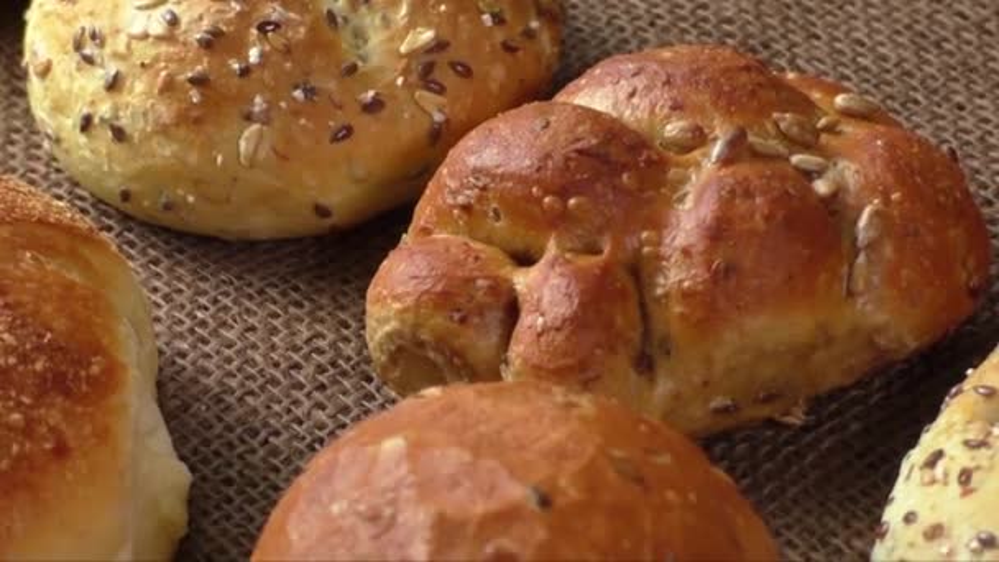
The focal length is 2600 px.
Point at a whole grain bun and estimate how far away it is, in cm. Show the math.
Pixel: (684, 244)
Edge pixels: (378, 273), (980, 219)
Span in the image = sqrt((980 - 378)^2 + (273 - 219)^2) = 604 px
Actual span ≈ 10.5 cm
Depth = focal length * actual span / span in the image = 2600 * 10.5 / 604 = 45.2 cm
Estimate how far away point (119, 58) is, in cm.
49.9
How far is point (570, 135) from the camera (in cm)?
45.9
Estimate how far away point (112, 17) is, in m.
0.504
